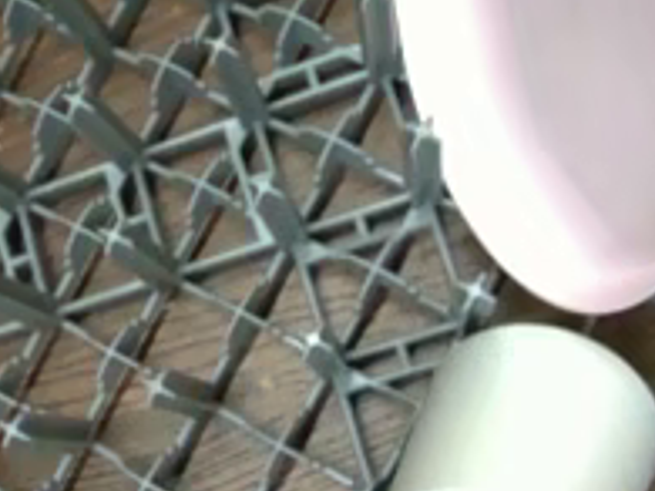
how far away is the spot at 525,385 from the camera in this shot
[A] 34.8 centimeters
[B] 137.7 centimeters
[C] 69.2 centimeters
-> [A]
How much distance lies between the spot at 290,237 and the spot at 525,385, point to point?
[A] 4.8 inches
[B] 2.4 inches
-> [A]
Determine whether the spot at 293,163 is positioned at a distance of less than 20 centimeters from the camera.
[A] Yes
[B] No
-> [B]
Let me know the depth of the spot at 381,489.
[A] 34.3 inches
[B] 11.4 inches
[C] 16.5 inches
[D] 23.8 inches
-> [C]
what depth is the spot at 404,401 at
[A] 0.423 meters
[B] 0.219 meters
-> [A]
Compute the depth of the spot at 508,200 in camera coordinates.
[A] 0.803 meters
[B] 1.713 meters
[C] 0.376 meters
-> [C]
